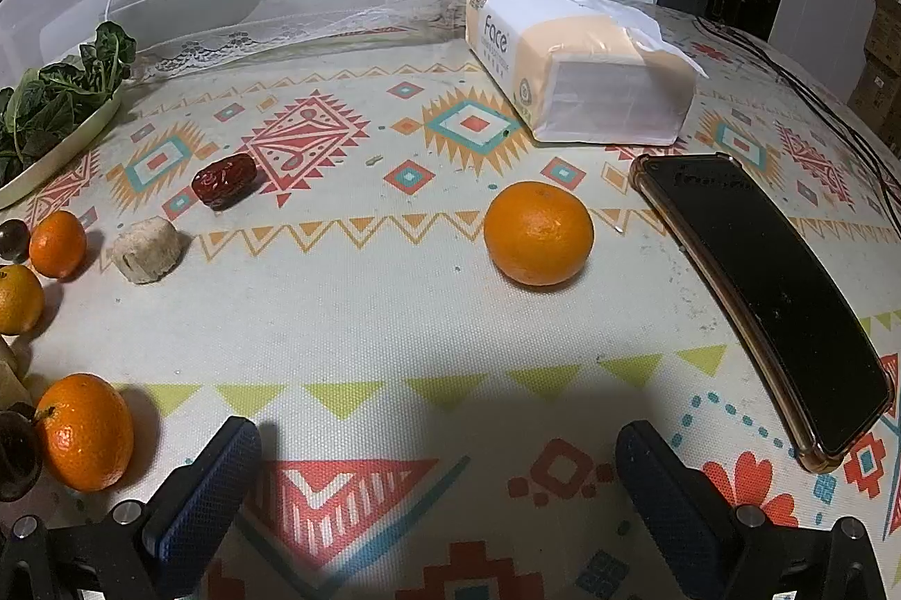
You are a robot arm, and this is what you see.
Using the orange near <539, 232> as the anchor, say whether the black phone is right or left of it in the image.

right

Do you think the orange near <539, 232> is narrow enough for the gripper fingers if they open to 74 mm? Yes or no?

yes

